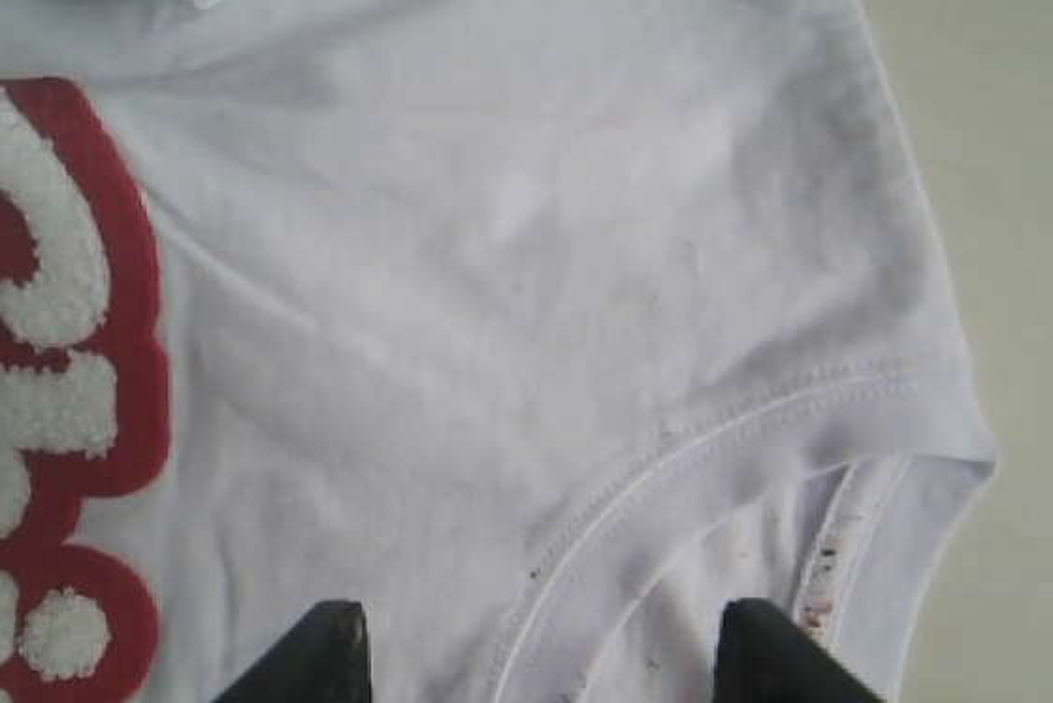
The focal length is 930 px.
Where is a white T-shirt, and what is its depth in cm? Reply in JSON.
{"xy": [560, 328], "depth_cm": 19.4}
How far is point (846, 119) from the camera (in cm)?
18.9
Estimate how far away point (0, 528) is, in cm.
20.3
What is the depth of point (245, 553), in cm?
20.1
